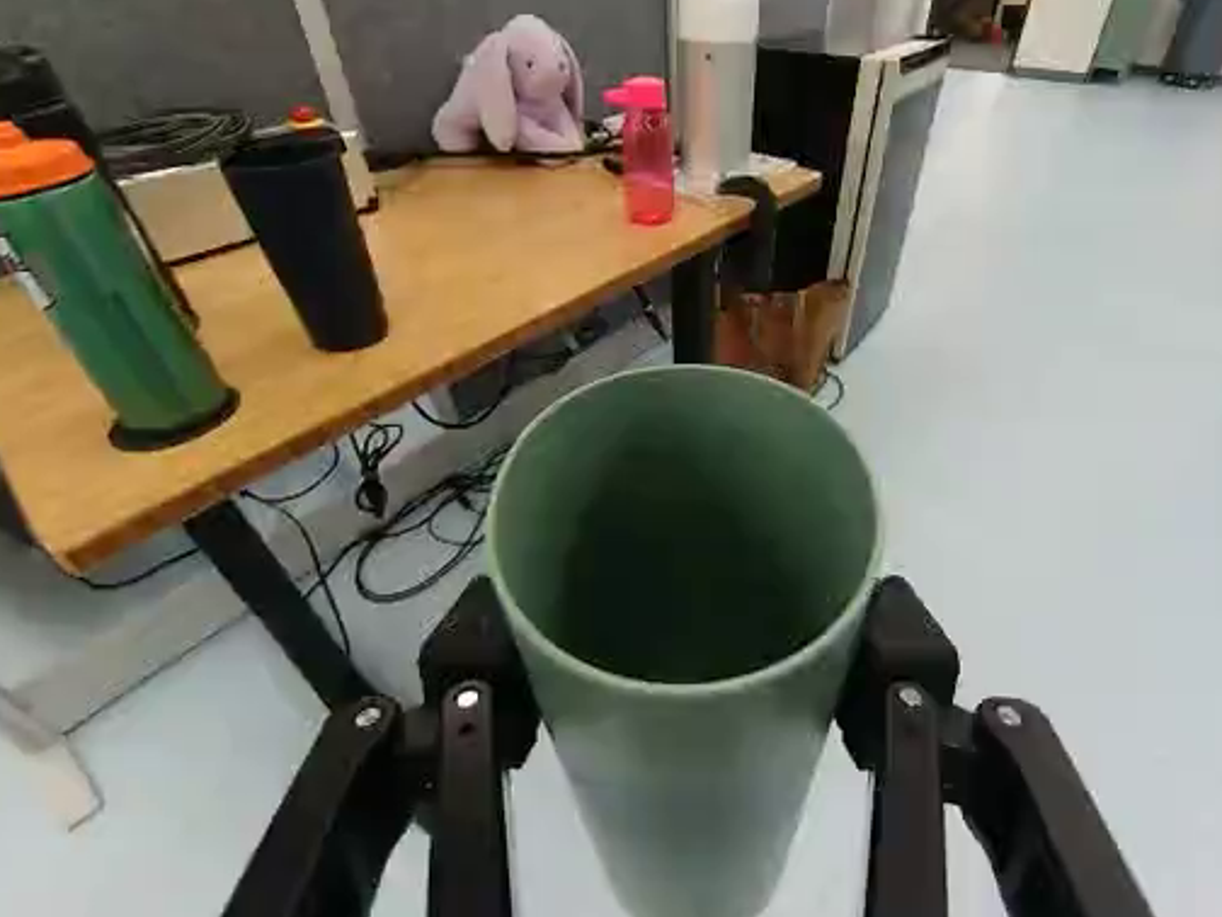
- estimated width of the purple plush toy: 21 cm.
- the black tumbler width, estimated: 8 cm.
- camera-to-black tumbler distance: 48 cm.
- front-most of the green cup, the wooden table: The green cup.
